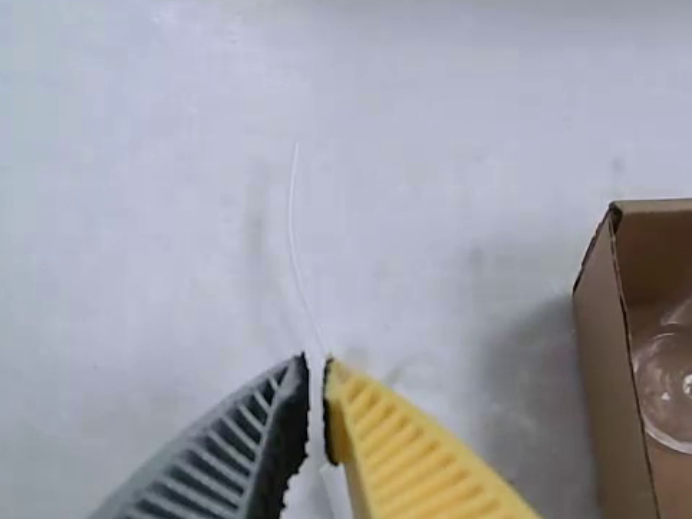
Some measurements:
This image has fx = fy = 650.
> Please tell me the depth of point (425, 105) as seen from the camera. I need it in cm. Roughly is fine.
25 cm
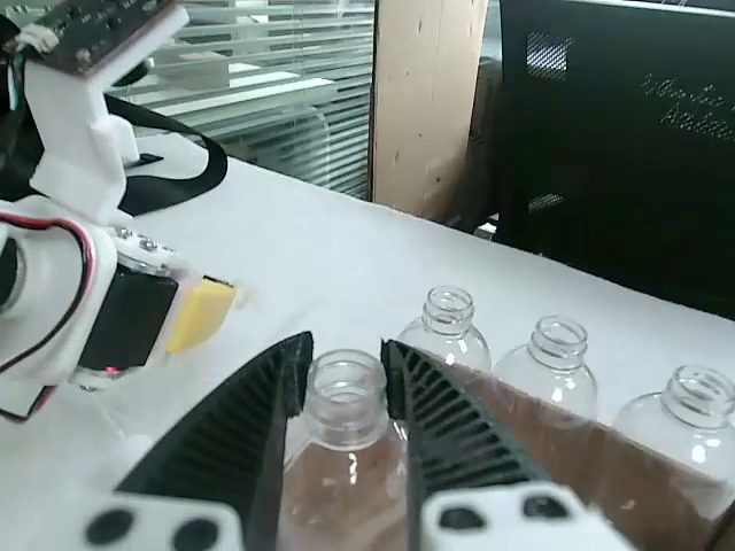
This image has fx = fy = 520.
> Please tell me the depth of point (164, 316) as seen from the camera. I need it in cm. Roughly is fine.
19 cm
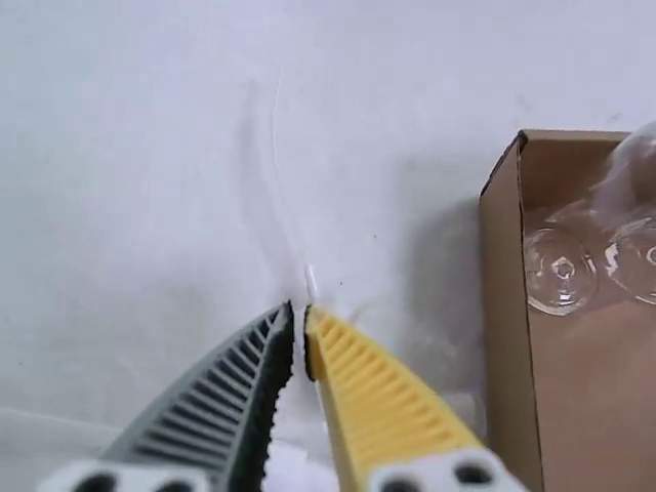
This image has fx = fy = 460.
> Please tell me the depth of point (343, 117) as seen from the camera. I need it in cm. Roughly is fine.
21 cm
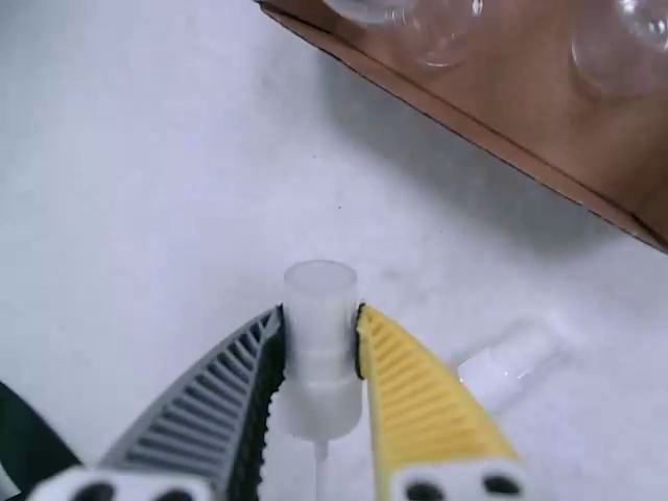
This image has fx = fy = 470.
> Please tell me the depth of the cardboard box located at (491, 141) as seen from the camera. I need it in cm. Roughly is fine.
17 cm
